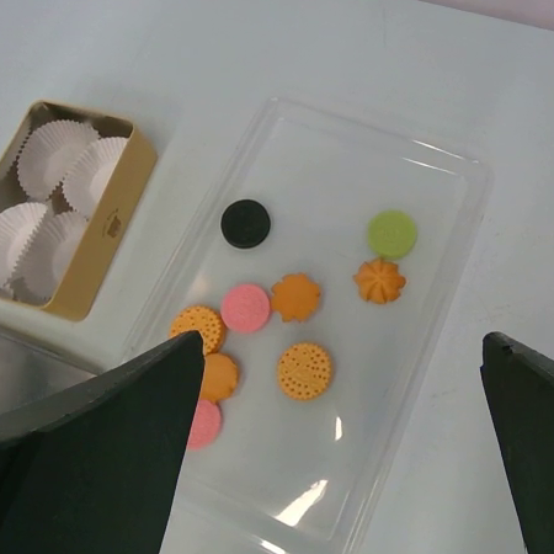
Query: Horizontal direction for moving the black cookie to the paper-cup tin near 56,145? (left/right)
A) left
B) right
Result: A
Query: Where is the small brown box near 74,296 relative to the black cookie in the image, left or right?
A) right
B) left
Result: B
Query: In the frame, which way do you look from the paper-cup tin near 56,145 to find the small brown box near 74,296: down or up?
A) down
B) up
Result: A
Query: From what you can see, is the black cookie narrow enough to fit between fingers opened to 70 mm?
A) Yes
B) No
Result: A
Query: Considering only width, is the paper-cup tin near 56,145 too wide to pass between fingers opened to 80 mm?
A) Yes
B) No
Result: B
